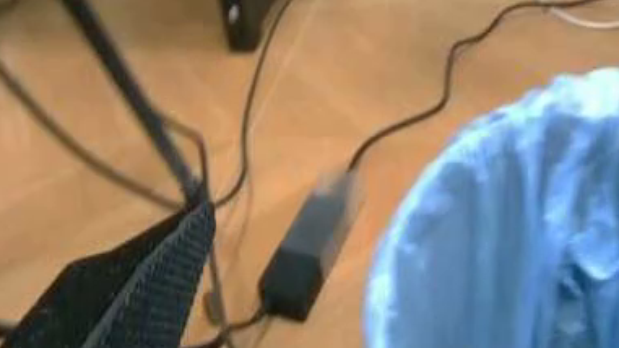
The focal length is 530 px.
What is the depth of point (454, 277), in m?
0.284
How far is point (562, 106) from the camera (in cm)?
28.0
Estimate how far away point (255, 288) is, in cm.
59.2
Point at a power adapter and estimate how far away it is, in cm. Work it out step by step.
Pixel: (296, 272)
Endpoints: (288, 232), (336, 256)
Size in pixels = √((336 - 288)² + (256 - 232)²) = 54 px
True size ≈ 5.8 cm
Distance from the camera = focal length × true size / size in pixels = 530 × 5.8 / 54 = 56.9 cm
